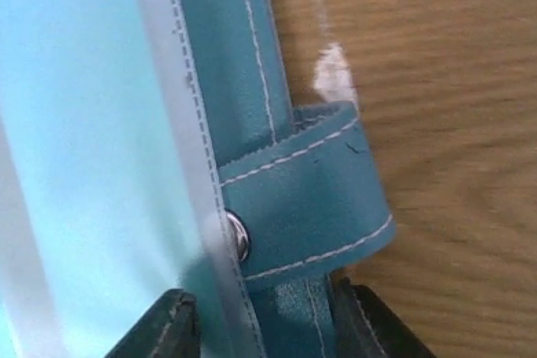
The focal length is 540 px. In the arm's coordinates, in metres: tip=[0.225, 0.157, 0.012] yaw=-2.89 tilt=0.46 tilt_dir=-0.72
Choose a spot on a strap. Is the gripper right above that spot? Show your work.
Strap: pixel (309, 200)
Going straight down, the gripper lands at: (269, 319)
Offset right in the image ≈ 0.009 m
Offset up in the image ≈ 0.024 m
Image right, in the arm's axes = (cos(yaw), sin(yaw)) = (cos(-2.89), sin(-2.89)) = (-0.969, -0.249)
Image up, in the arm's axes = (-sin(yaw), cos(yaw)) = (0.249, -0.969)
Move = offset right · image right + offset up · image up = 0.009 · (-0.969, -0.249) + 0.024 · (0.249, -0.969) = (-0.003, -0.025) m
Goal = tip + move = (0.225, 0.157) + (-0.003, -0.025) = (0.222, 0.132) m
Distance to move = √((-0.003)² + (-0.025)²) = 0.025 m
Lined up (within 0.02 m)? 0.025 ≥ 0.02, so no
